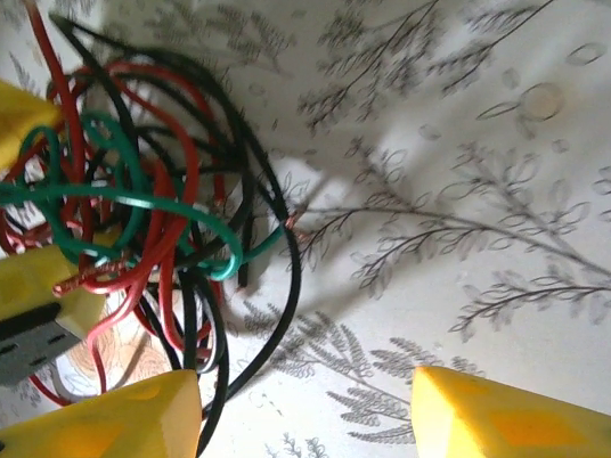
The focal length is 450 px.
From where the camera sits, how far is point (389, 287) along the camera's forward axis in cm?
13.1

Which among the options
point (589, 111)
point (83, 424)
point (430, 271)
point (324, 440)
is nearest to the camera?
point (83, 424)

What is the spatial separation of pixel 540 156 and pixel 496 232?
0.022 metres

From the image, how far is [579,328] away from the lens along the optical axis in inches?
4.26

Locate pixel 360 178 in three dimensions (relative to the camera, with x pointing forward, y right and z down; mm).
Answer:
(134, 17, -15)

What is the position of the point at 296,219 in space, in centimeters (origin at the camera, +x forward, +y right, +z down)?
(14.5, -0.3, -0.3)

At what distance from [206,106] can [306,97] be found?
0.040 m

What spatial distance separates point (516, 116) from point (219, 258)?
0.092 meters

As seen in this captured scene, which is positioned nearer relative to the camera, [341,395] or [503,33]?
[503,33]

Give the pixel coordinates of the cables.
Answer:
(139, 199)

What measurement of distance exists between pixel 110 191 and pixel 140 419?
0.064m

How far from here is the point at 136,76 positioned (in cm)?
17.1

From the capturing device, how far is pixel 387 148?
0.129 metres

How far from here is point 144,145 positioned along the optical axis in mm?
172

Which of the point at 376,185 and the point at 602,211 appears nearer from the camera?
the point at 602,211

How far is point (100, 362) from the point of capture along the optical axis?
0.646ft

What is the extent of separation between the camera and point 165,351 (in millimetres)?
169

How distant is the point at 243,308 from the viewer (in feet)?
0.522
